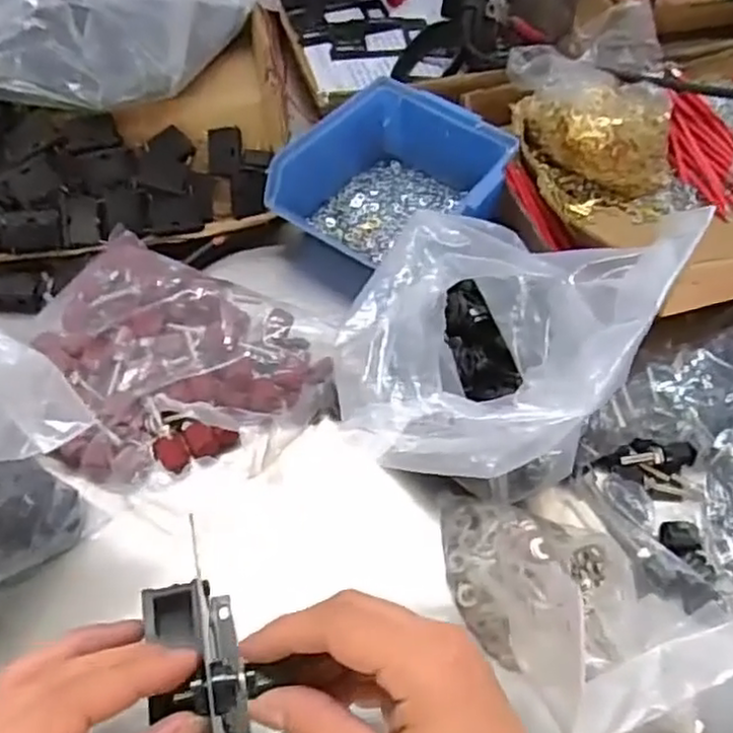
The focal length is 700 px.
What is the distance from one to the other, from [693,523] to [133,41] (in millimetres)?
450

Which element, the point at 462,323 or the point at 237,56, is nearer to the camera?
the point at 462,323

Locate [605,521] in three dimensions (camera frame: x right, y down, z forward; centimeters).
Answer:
(13.3, 8.6, 38.5)

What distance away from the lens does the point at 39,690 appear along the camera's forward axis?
244 millimetres

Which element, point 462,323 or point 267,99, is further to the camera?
point 267,99

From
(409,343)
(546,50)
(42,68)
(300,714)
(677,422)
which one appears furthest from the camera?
(546,50)

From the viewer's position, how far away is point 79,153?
1.624 ft

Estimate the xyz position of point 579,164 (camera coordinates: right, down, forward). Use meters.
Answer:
(0.156, -0.147, 0.511)

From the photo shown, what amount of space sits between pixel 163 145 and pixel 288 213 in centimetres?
9.7

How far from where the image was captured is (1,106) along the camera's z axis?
0.479 metres

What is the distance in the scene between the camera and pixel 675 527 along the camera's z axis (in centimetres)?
37.1

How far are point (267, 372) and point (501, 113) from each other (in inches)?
11.16

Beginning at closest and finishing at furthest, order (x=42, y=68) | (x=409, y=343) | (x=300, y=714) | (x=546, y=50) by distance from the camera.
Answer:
(x=300, y=714)
(x=409, y=343)
(x=42, y=68)
(x=546, y=50)

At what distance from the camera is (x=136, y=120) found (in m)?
0.516

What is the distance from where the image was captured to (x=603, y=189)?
0.521m

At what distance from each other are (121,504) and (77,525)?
25mm

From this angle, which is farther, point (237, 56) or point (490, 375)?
point (237, 56)

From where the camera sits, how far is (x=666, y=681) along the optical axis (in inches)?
11.76

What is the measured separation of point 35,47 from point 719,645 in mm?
511

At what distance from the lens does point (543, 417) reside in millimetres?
286

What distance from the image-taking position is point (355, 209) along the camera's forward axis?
20.57 inches

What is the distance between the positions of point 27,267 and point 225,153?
0.513ft

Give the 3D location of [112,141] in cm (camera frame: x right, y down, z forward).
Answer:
(-18.1, -16.1, 50.9)
